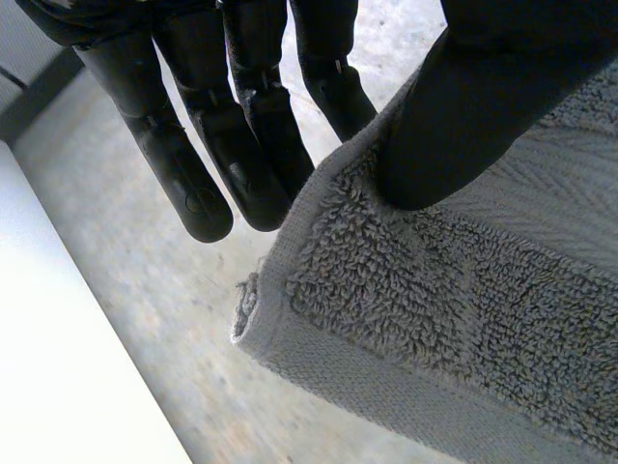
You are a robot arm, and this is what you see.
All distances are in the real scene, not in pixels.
Based on this photo, what's the distance between point [139, 369] and point [120, 119]?

About 64.6 cm

How much farther from the viewer is point [120, 119] than point [132, 285]?

About 24.1 cm

Find the distance between point [139, 369] and the camera.

About 62.9 cm

how far away is point [101, 180] from the camera in this shot

About 88.5 cm

What's the depth of point [385, 447] in this frame?

About 45.4 cm

please estimate depth for point [28, 376]

About 45.8 cm

From this vantage point, how far off is point [100, 255]?

About 78.4 cm

